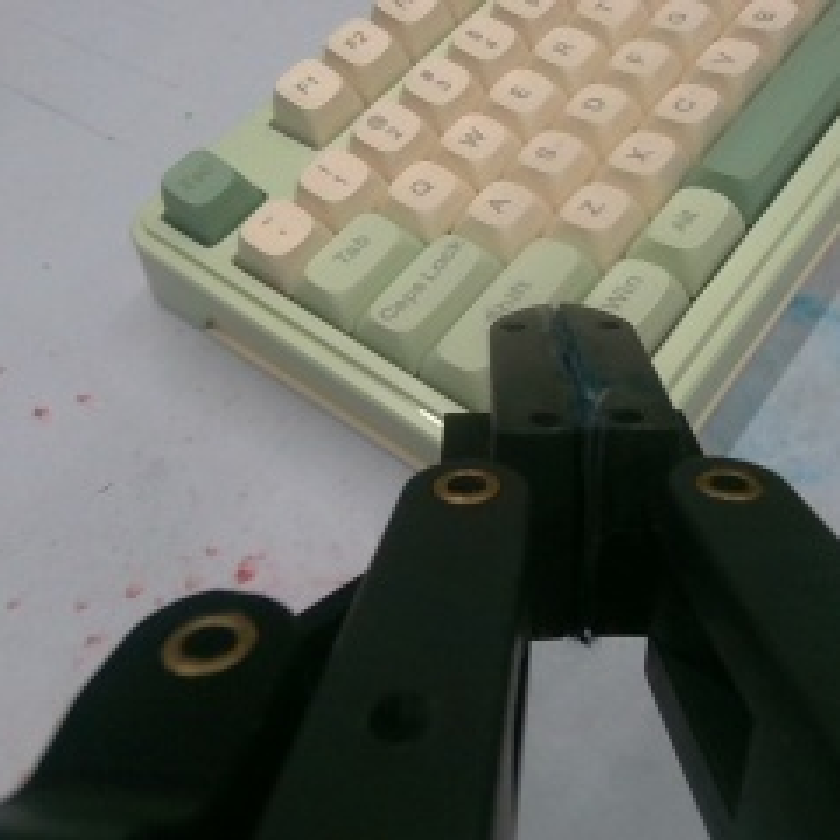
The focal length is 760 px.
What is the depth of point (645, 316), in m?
0.149
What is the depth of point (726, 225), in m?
0.160
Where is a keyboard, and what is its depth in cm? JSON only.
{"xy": [505, 155], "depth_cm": 17.9}
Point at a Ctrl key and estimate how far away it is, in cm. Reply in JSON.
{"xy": [211, 197], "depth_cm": 17.6}
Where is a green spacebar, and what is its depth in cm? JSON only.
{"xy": [768, 138], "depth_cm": 16.9}
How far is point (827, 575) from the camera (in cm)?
6.5
